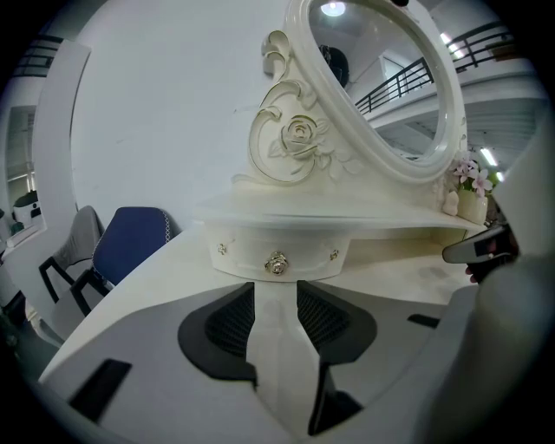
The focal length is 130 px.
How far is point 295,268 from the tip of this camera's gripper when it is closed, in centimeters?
3.1

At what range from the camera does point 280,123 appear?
181 mm

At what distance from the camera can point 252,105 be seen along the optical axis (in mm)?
203

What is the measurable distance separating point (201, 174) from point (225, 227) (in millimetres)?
194

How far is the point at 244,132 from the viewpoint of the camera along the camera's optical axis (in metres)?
0.22

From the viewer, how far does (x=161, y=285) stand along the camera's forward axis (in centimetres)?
12.3

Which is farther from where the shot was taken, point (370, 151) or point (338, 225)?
point (370, 151)

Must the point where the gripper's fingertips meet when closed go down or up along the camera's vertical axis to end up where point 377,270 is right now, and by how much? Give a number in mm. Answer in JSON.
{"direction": "down", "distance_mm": 24}

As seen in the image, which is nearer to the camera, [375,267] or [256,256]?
[256,256]

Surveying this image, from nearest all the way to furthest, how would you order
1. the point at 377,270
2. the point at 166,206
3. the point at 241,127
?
the point at 377,270 → the point at 241,127 → the point at 166,206

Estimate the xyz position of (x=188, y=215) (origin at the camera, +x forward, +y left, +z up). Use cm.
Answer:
(28.5, 21.1, 1.2)

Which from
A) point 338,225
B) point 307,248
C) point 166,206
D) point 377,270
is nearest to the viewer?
point 338,225

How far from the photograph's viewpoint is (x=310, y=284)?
91 millimetres

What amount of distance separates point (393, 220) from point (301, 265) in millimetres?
114

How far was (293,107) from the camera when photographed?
6.98 inches

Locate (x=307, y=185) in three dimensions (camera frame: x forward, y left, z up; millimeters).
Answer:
(222, -56, 62)

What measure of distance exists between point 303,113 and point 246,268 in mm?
248

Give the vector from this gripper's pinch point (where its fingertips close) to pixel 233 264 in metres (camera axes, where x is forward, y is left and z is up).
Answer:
(0.033, 0.056, 0.003)

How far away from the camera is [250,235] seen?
0.13 meters

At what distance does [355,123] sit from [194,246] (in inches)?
13.53

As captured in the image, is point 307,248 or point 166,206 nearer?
point 307,248

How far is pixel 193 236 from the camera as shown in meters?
0.24

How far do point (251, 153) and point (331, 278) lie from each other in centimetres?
22.1

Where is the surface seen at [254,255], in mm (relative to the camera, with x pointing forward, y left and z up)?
(133, 22, -37)

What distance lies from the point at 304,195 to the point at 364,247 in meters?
0.15

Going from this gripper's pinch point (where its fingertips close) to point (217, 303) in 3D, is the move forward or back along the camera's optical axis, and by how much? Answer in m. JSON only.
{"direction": "back", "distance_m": 0.048}

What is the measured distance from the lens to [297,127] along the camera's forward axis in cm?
17.3
